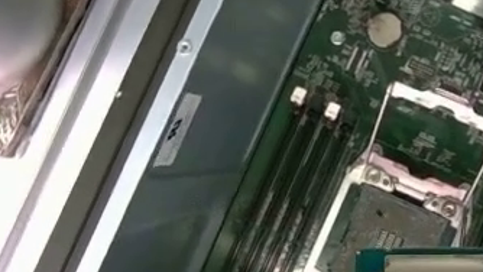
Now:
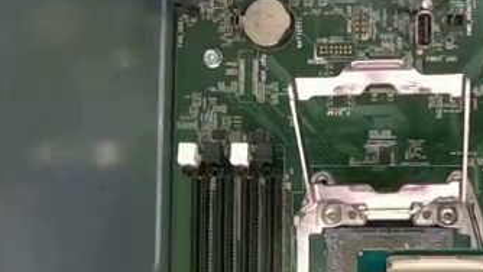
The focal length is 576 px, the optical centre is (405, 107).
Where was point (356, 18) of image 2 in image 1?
[444, 52]
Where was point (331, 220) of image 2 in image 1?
[371, 179]
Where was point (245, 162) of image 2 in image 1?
[333, 117]
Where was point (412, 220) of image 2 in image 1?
[424, 203]
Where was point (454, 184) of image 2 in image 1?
[463, 191]
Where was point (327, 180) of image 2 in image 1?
[379, 151]
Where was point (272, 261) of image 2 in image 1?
[320, 189]
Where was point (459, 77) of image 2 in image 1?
out of view
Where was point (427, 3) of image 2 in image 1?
out of view
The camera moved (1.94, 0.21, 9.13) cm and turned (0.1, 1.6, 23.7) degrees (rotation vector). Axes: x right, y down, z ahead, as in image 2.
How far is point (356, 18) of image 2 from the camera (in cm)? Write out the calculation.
Match in image 1: (444, 52)
Lens distortion: small
Without the rotation = (444, 52) rotated by (-0.1, -1.6, -23.7) degrees = (403, 45)
Disparity in x = 403 − 356 = 47 px
Pixels from centre = 403 − 405 = -2 px
Depth = (focal length × move right − pixels from centre × move ahead) / disparity = (576 × 1.94 − (-2) × 9.13) / 47 = (1117.44 − (-18.26)) / 47 = 1135.7 / 47 = 24.2 cm
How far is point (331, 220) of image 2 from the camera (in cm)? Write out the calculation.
Match in image 1: (371, 179)
Lens distortion: small
Without the rotation = (371, 179) rotated by (-0.1, -1.6, -23.7) degrees = (387, 191)
Disparity in x = 387 − 331 = 56 px
Pixels from centre = 387 − 405 = -18 px
Depth = (focal length × move right − pixels from centre × move ahead) / disparity = (576 × 1.94 − (-18) × 9.13) / 56 = (1117.44 − (-164.34)) / 56 = 1281.78 / 56 = 22.9 cm
